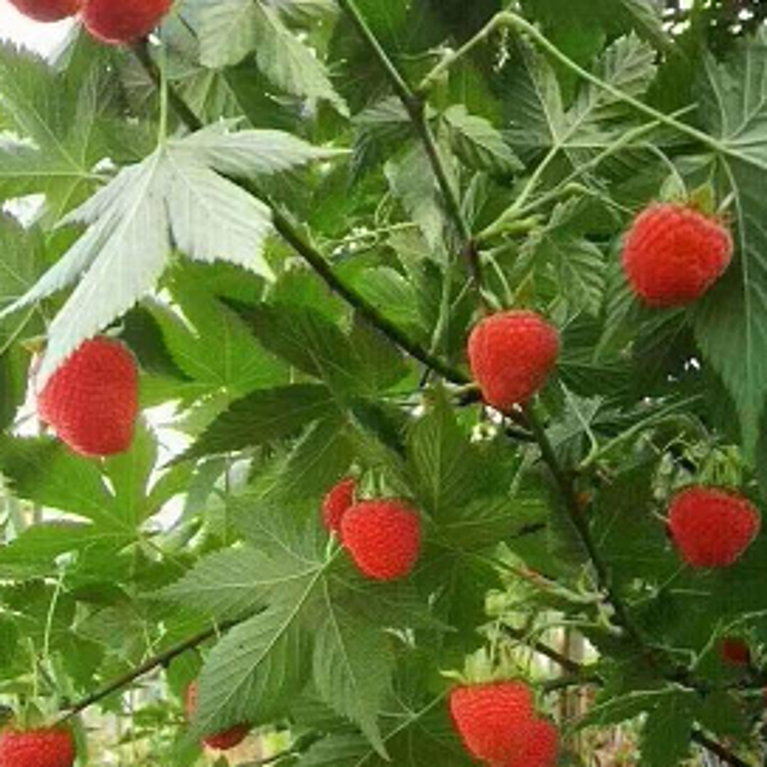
Can you tell how far the palmate leaf at (164, 226) is from the camera? Report lengths in centimetres. Answer: As far as I can tell, the palmate leaf at (164, 226) is 37.2 centimetres from the camera.
